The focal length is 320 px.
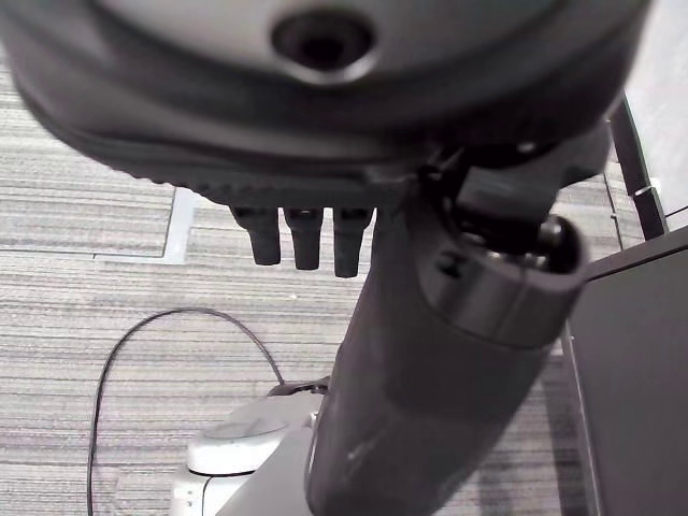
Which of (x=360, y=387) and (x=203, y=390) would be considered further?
(x=203, y=390)

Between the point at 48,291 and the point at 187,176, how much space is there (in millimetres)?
697

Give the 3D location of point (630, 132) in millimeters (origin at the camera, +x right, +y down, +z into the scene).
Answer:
(732, -353, 825)

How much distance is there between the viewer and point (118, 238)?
0.599 metres

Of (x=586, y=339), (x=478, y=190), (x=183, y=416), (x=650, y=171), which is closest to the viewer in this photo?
(x=478, y=190)

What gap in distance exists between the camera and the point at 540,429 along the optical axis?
610 millimetres

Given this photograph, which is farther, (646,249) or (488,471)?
(488,471)

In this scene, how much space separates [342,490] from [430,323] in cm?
7.4

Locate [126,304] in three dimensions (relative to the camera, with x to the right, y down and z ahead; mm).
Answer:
(-389, 62, 573)

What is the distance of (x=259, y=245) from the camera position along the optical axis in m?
0.126

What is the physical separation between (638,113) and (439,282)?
3.678ft

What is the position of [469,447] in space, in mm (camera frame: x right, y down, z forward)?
(28, 40, 73)

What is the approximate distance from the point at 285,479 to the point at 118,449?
53.6 cm

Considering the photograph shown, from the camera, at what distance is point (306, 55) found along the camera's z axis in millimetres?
43

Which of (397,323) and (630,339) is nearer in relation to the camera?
(397,323)

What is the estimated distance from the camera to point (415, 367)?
6.7 centimetres

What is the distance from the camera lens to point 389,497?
93mm

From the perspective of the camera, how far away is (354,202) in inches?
2.85

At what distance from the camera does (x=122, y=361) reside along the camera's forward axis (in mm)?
549

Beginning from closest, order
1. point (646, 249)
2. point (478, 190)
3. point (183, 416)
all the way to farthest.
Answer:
point (478, 190) → point (646, 249) → point (183, 416)

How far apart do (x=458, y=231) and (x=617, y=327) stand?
0.349 metres

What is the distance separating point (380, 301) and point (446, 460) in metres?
0.042

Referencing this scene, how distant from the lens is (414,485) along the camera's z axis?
0.086 metres
